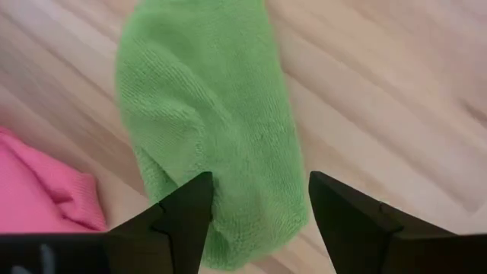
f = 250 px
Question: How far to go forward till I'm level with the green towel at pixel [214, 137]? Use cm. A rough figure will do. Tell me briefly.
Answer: 4 centimetres from the fingertips.

